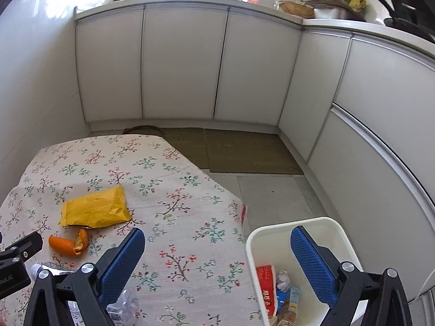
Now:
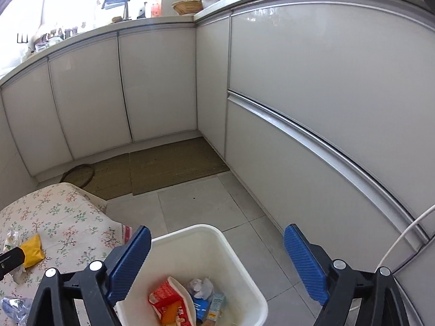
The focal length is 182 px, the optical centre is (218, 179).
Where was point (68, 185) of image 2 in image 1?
[163, 140]
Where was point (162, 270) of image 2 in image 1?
[269, 256]
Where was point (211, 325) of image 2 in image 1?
[293, 317]
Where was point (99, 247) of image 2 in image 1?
[228, 220]
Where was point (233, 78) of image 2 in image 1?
[341, 94]
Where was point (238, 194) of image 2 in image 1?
[311, 199]
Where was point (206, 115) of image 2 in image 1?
[294, 116]
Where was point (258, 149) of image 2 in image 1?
[352, 164]
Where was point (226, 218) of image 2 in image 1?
[301, 218]
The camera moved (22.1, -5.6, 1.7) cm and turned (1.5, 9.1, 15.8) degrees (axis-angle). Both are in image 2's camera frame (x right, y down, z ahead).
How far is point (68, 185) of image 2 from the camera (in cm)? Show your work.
In image 1: (163, 140)
Lens distortion: too large to triangulate
Estimated depth ≈ 41.6 cm
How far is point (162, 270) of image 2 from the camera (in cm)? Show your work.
In image 1: (269, 256)
Lens distortion: too large to triangulate
Estimated depth ≈ 35.8 cm
